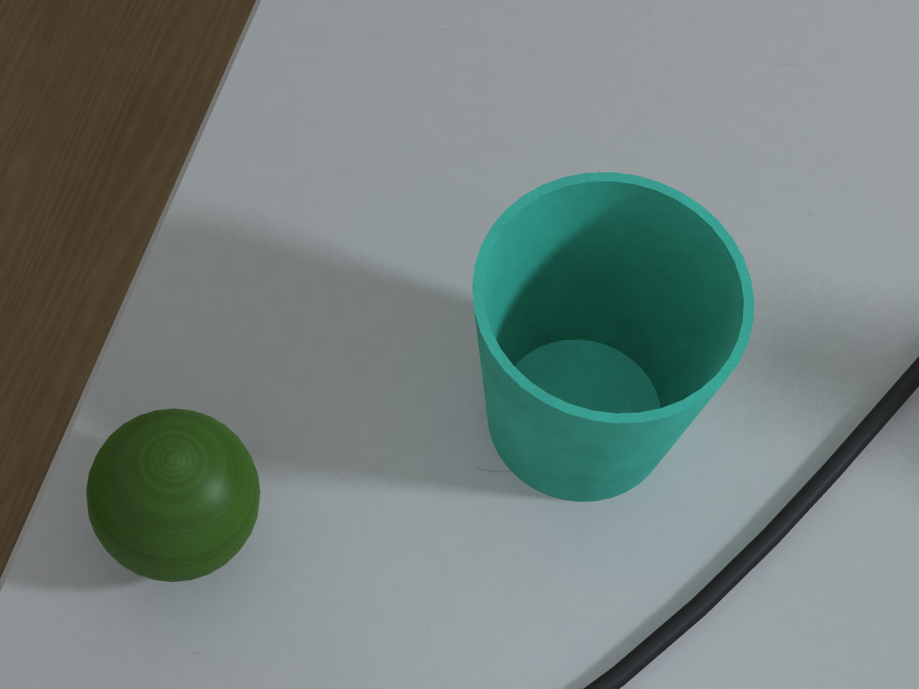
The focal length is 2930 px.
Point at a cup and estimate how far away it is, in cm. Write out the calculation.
Location: (604, 328)
Edge pixels: (484, 240), (698, 413)
Span in the image = √((698 − 484)² + (413 − 240)²) = 275 px
Real span ≈ 7.7 cm
Distance = focal length × real span / span in the image = 2930 × 7.7 / 275 = 82.0 cm
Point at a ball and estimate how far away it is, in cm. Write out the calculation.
Location: (173, 494)
Edge pixels: (86, 495), (260, 495)
Span in the image = 260 − 86 = 174 px
Real span ≈ 4.9 cm
Distance = focal length × real span / span in the image = 2930 × 4.9 / 174 = 82.5 cm
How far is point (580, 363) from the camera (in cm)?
89.0
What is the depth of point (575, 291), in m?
0.873
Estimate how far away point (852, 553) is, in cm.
87.4
